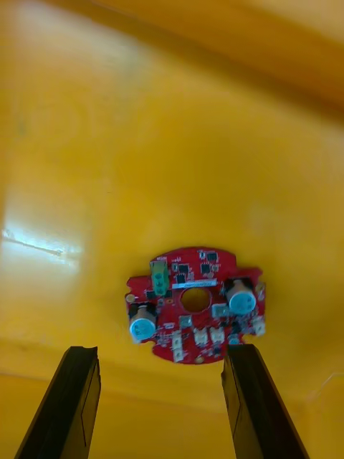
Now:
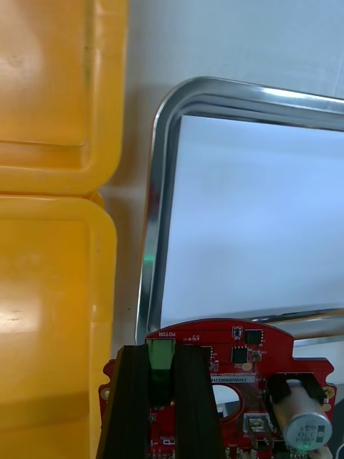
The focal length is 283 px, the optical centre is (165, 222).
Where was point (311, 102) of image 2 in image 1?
out of view
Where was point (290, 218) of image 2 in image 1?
out of view
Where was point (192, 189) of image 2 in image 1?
out of view
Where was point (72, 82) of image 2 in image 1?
out of view
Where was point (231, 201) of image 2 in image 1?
out of view
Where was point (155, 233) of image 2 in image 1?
out of view
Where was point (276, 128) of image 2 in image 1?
out of view
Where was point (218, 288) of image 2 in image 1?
out of view
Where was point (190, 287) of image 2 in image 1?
out of view
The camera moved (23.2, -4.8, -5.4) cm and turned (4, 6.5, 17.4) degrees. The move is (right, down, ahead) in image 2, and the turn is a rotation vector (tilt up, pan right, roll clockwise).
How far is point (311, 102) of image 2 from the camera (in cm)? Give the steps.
In image 1: out of view, so can't triangulate
Depth by eye ≈ 21.6 cm
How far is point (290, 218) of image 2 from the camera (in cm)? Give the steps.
In image 1: out of view, so can't triangulate
Depth by eye ≈ 28.8 cm
